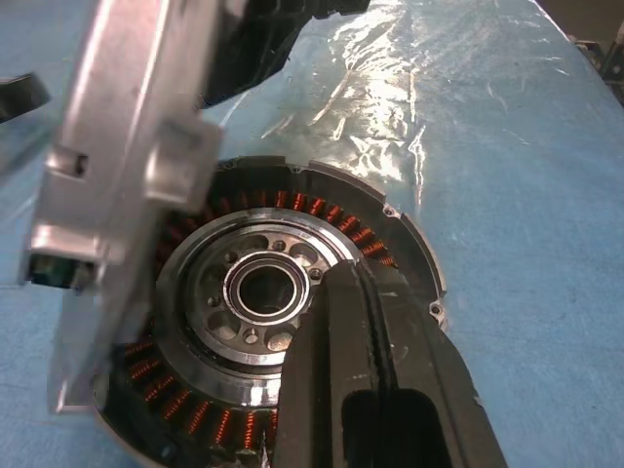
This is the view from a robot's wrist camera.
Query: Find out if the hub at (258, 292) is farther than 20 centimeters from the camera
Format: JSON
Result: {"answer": false}
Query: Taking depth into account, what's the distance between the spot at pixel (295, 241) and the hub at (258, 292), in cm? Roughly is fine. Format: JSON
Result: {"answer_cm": 2}
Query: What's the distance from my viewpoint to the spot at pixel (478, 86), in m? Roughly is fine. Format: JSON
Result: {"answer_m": 0.24}
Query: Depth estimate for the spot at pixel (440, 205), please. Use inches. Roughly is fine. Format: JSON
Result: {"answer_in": 6}
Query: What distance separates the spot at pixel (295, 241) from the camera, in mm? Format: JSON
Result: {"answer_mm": 113}
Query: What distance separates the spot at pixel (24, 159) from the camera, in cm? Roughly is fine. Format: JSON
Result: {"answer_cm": 20}
